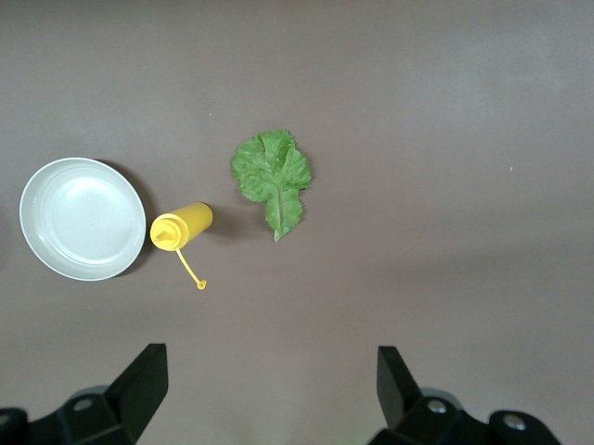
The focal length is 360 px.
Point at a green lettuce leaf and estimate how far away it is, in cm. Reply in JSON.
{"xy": [271, 171], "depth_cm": 56.4}
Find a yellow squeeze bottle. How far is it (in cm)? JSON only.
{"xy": [176, 227], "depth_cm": 45.0}
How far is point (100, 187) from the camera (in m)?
0.587
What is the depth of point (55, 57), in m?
0.551
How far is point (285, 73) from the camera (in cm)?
54.5
